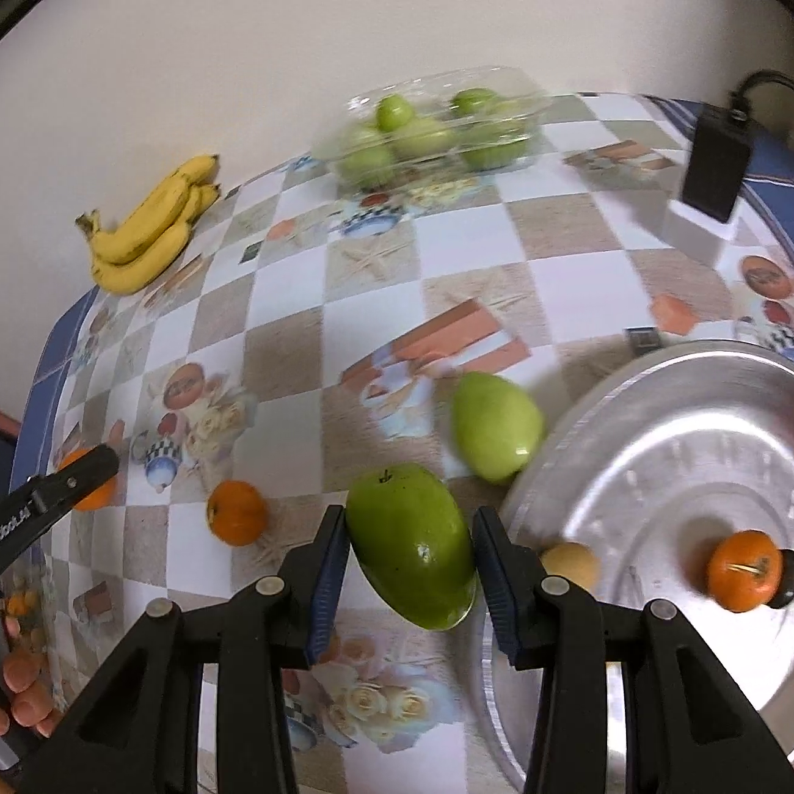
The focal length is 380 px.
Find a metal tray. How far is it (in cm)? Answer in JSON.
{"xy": [699, 442], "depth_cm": 14.1}
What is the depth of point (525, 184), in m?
0.226
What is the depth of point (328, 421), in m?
0.205
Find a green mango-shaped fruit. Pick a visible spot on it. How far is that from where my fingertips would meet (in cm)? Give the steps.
Where the fingertips would meet: pixel (410, 523), depth ≈ 12.9 cm
Green mango-shaped fruit: pixel (407, 530), depth ≈ 10.1 cm
Forward = object depth - fingertip depth = 10.1 - 12.9 = -2.8 cm
Right of the fingertips ≈ -0.1 cm
Down from the fingertips ≈ -0.6 cm
Straight-line distance = sqrt(forward^2 + right^2 + down^2) = sqrt((-2.8)^2 + (-0.1)^2 + (-0.6)^2) = 2.9 cm
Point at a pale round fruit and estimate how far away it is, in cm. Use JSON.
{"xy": [573, 560], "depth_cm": 13.0}
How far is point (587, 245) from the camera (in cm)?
19.6
